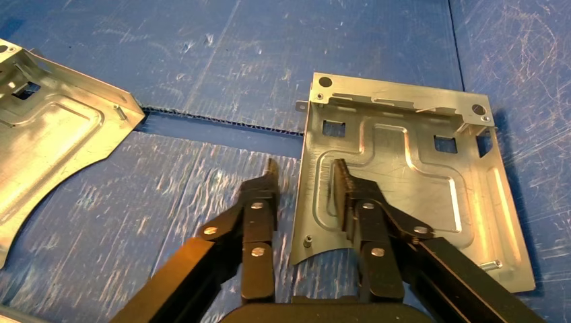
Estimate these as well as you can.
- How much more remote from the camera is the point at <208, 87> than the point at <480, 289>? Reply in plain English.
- By about 13.3 cm.
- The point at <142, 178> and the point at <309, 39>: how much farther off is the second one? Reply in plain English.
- The point at <309, 39> is farther by 6.1 cm.
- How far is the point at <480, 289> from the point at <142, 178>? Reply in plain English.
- It's about 16.5 cm.
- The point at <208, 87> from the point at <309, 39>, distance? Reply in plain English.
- I get 8.9 cm.
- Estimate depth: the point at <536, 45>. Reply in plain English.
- The depth is 15.5 cm.
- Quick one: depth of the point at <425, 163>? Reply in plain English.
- Approximately 17.0 cm.
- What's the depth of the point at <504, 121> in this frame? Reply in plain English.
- That's 16.6 cm.
